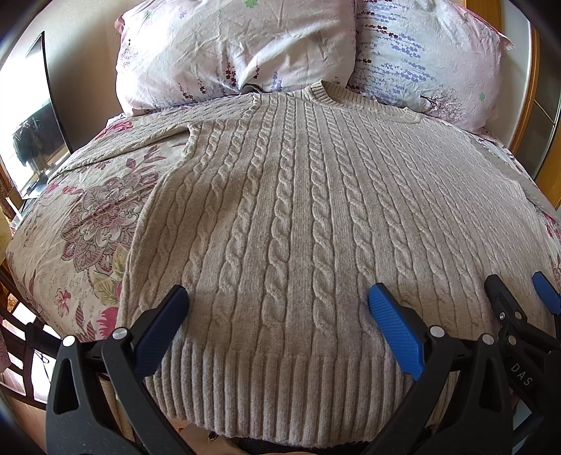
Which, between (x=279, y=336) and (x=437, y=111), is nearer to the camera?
(x=279, y=336)

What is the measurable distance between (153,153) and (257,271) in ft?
0.72

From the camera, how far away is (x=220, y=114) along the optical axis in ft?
0.93

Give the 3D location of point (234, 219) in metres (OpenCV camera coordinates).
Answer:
(-0.031, -0.006, 0.144)

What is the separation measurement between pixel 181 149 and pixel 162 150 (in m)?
0.03

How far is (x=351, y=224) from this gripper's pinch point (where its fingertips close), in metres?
0.06

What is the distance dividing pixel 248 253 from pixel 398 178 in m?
0.15

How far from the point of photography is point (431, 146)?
240 mm

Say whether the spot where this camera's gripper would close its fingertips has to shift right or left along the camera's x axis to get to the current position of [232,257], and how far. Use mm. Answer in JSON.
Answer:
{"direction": "left", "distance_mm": 27}

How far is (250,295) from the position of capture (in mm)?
107

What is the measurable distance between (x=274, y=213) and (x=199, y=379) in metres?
0.11

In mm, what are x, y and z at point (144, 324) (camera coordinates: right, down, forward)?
(-53, 38, 66)

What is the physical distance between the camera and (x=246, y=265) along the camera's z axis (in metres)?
0.12

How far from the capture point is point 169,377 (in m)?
0.08

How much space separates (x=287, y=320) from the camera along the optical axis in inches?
3.90

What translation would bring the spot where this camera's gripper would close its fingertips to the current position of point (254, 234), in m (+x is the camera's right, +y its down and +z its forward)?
(-0.016, -0.031, 0.003)

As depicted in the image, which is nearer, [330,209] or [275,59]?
[330,209]

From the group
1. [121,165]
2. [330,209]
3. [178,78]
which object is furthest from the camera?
[178,78]

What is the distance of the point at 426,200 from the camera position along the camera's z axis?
15.7 cm

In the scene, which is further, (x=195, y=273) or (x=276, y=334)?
(x=195, y=273)

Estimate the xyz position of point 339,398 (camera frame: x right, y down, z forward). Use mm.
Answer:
(27, 77, 72)

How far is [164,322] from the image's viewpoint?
0.08 meters

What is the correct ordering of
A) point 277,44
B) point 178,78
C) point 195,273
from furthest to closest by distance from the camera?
point 178,78
point 277,44
point 195,273

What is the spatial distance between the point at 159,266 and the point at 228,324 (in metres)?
0.06

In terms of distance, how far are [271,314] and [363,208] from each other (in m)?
0.10

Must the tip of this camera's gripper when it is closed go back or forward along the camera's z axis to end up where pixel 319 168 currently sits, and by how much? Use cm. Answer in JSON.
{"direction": "forward", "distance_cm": 4.8}

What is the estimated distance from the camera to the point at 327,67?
0.30 m
